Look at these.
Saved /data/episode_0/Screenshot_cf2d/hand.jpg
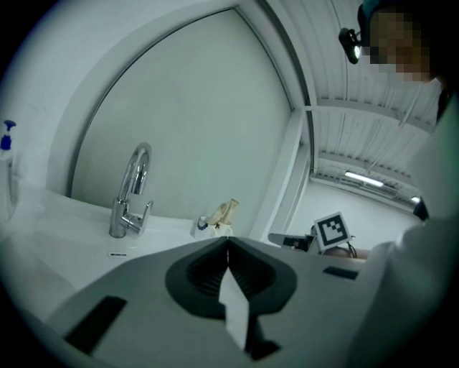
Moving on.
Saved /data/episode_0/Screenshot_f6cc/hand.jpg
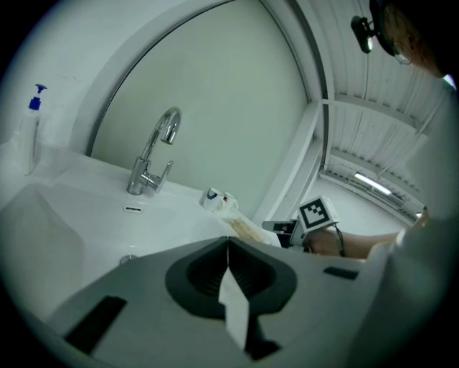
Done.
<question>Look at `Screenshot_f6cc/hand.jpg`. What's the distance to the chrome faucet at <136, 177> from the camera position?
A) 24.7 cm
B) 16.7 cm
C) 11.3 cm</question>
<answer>A)</answer>
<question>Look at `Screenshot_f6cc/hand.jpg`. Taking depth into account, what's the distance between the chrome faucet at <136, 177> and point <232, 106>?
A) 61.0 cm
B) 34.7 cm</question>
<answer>A)</answer>
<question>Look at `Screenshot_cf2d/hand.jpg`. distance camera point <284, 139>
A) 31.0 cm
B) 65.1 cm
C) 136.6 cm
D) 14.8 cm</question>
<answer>C)</answer>
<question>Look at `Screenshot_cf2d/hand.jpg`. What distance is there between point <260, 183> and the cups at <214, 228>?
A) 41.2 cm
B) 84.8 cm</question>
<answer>B)</answer>
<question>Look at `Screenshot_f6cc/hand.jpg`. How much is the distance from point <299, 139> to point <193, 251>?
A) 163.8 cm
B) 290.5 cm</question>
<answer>A)</answer>
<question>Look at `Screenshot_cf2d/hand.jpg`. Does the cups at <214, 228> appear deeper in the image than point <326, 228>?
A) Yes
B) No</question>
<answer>A)</answer>
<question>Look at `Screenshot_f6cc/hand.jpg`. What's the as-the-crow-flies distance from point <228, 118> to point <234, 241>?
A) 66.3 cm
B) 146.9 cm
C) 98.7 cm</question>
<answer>A)</answer>
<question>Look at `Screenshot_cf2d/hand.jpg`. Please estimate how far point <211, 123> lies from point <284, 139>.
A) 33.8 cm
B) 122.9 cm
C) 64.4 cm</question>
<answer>B)</answer>
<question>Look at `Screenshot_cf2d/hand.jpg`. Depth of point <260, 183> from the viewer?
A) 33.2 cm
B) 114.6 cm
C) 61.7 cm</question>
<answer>B)</answer>
